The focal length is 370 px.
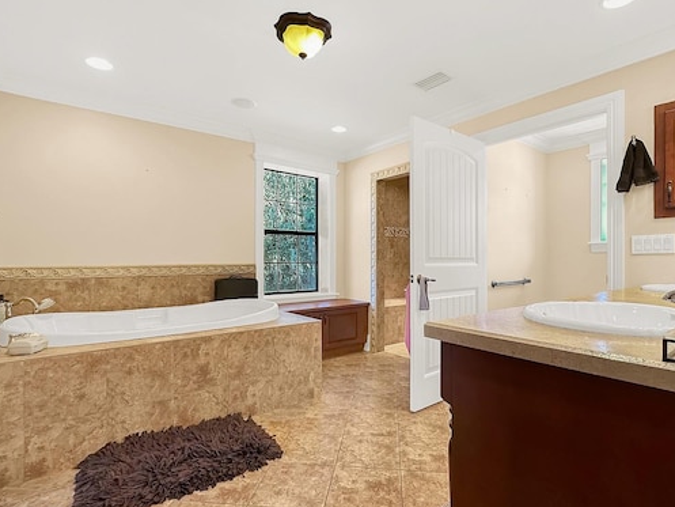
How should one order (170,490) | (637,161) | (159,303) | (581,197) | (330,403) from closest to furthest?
(170,490)
(637,161)
(330,403)
(159,303)
(581,197)

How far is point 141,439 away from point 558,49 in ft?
10.9

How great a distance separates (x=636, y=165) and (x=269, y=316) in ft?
8.37

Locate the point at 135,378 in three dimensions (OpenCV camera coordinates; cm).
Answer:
(-112, 69, 207)

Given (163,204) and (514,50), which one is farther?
(163,204)

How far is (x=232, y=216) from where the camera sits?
3.72 metres

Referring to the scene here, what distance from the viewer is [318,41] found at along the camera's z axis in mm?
1930

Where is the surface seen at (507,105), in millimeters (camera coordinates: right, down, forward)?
(1344, -1169, 2833)

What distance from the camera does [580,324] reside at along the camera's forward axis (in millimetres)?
819

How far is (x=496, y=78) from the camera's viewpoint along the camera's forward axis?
8.45ft

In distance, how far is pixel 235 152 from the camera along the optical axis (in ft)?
12.3

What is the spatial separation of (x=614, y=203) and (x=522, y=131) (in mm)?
899

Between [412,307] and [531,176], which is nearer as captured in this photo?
[412,307]

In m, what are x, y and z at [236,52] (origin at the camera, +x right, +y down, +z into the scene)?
(-0.63, -1.26, 2.32)

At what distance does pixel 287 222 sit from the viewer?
14.1 feet

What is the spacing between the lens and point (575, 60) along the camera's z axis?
2313 millimetres

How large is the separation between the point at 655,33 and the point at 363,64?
1.69m

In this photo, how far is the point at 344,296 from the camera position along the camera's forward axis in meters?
4.53

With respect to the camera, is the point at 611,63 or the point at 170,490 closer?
the point at 170,490

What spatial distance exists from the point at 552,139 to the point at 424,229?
2.77m

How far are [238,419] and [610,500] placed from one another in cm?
207

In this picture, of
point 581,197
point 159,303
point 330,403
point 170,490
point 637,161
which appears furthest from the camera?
point 581,197

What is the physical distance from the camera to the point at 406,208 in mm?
4552
